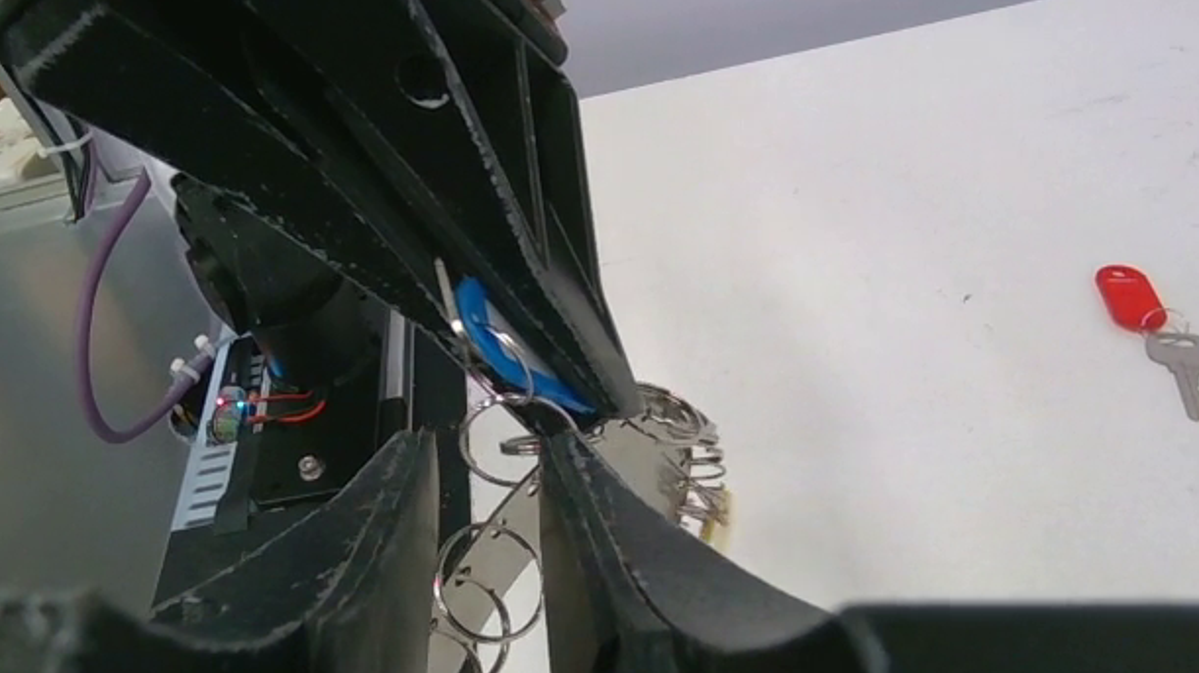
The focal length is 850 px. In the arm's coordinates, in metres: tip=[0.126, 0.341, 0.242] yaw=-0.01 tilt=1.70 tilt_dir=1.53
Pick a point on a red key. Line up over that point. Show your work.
Red key: pixel (1121, 281)
Going straight down, the gripper lands: below the image
Error right in the image ≈ 0.275 m
Error up in the image ≈ 0.236 m
Image right, in the arm's axes = (cos(yaw), sin(yaw)) = (cos(-0.01), sin(-0.01)) = (1.000, -0.010)
Image up, in the arm's axes = (-sin(yaw), cos(yaw)) = (0.010, 1.000)
Move = error right × image right + error up × image up = 0.275 × (1.000, -0.010) + 0.236 × (0.010, 1.000) = (0.277, 0.233) m
Target = tip + move = (0.126, 0.341) + (0.277, 0.233) = (0.403, 0.574) m
Distance to move = √(0.277² + 0.233²) = 0.362 m
Lined up before moving (within 0.02 m)? 0.362 ≥ 0.02, so no
